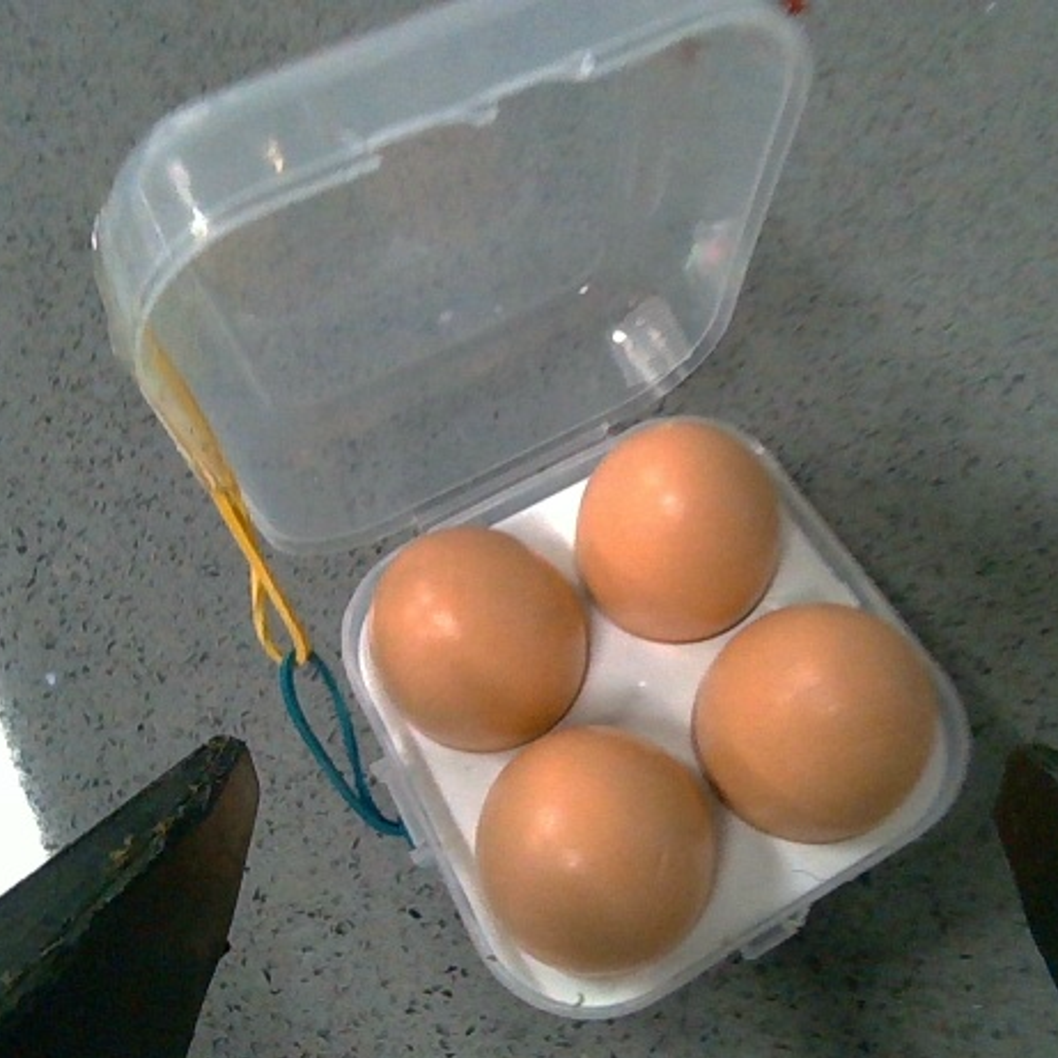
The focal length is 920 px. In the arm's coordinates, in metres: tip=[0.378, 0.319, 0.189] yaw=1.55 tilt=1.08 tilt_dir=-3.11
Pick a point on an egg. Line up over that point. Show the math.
Egg: at (593, 848)
Spot straight below the gripper: (610, 871)
Offset right in the picture ≈ -0.003 m
Offset up in the picture ≈ 0.004 m
Picture right, in the arm's axes = (cos(yaw), sin(yaw)) = (cos(1.55), sin(1.55)) = (0.021, 1.000)
Picture up, in the arm's axes = (-sin(yaw), cos(yaw)) = (-1.000, 0.021)
Move = offset right * picture right + offset up * picture up = -0.003 * (0.021, 1.000) + 0.004 * (-1.000, 0.021) = (-0.004, -0.003) m
Target = tip + move = (0.378, 0.319) + (-0.004, -0.003) = (0.374, 0.316) m
Distance to move = sqrt((-0.004)^2 + (-0.003)^2) = 0.005 m
Lined up already (within 0.02 m)? 0.005 < 0.02, so yes
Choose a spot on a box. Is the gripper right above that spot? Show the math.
Box: at (609, 994)
Spot straight below the gripper: (610, 871)
Offset right in the picture ≈ -0.001 m
Offset up in the picture ≈ -0.015 m
Picture right, in the arm's axes = (cos(yaw), sin(yaw)) = (cos(1.55), sin(1.55)) = (0.021, 1.000)
Picture up, in the arm's axes = (-sin(yaw), cos(yaw)) = (-1.000, 0.021)
Move = offset right * picture right + offset up * picture up = -0.001 * (0.021, 1.000) + (-0.015) * (-1.000, 0.021) = (0.015, -0.001) m
Target = tip + move = (0.378, 0.319) + (0.015, -0.001) = (0.393, 0.318) m
Distance to move = sqrt(0.015^2 + (-0.001)^2) = 0.015 m
Lined up (within 0.02 m)? 0.015 < 0.02, so yes
